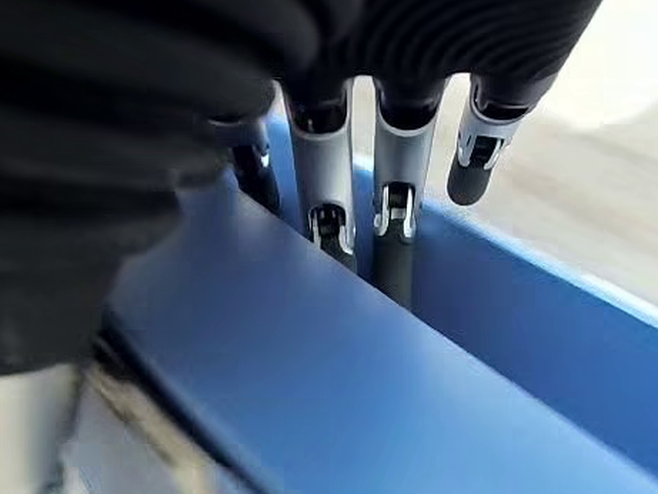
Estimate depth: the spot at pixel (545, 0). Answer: 7.4 centimetres
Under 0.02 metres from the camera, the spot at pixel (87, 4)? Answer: no
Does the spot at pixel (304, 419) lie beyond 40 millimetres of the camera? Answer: yes
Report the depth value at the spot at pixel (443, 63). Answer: 8.8 centimetres
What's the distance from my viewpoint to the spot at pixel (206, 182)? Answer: 6.5 centimetres
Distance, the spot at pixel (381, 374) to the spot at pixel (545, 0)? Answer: 6.3 centimetres
